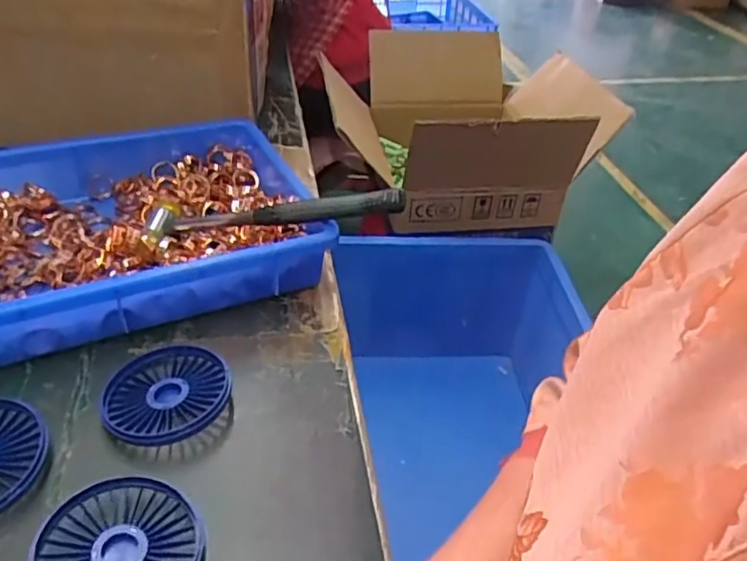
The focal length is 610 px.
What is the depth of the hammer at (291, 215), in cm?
53.4
